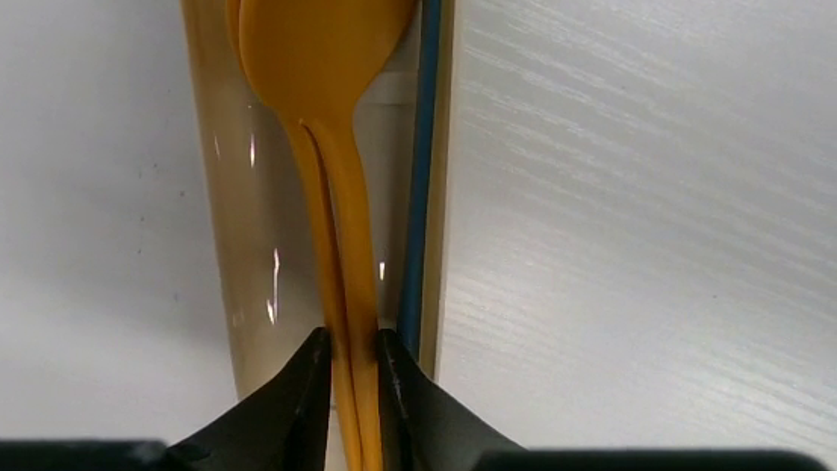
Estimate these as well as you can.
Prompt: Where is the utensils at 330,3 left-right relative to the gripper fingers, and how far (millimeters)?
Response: left: 3 mm

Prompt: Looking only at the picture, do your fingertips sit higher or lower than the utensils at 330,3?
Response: lower

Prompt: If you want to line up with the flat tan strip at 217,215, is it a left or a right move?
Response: left

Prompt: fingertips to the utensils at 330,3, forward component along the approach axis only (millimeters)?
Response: 27 mm

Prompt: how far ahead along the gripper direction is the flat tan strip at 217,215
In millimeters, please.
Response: 21 mm

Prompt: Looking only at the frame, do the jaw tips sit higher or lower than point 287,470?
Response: higher

